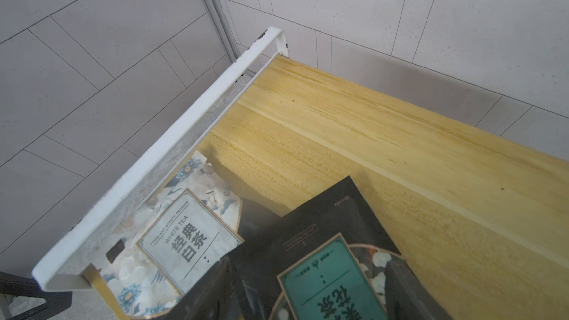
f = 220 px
1. What's the range from the camera to the White Tea bag at (184, 242) in metres? Roughly is fine.
0.12 m
2. What's the range from the camera to the teal-labelled tea bag at (328, 283) in metres? Roughly is fine.
0.10 m
3. The gripper should point straight at the teal-labelled tea bag at (328, 283). How far must it move in each in-plane direction in metres? Roughly is fine.
right: 0.01 m, then down: 0.01 m
4. Should the TCP slide left or right to align with the White Tea bag at (184, 242)?
left
